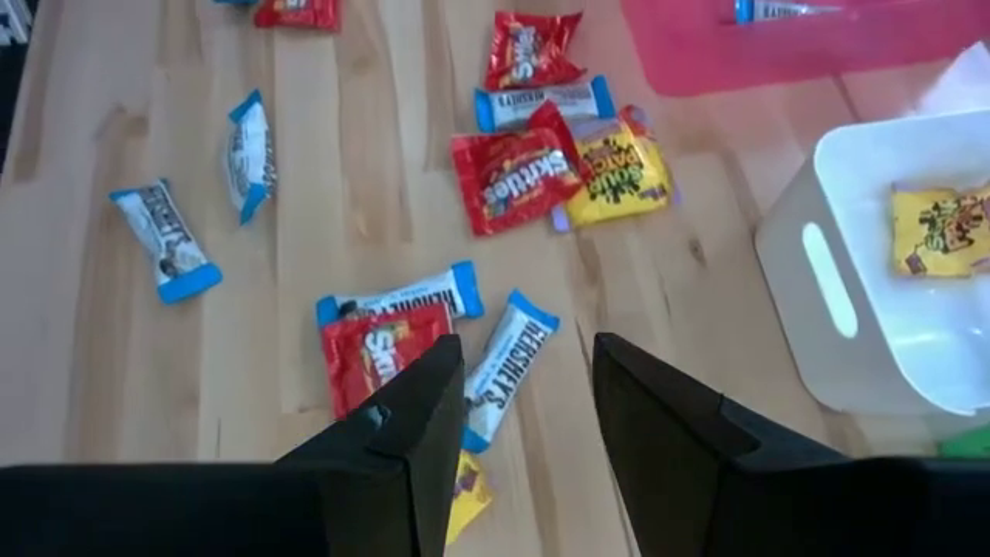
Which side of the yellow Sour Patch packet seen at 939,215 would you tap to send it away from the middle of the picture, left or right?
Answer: left
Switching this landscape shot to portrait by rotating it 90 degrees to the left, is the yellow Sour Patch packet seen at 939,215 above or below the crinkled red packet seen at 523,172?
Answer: above
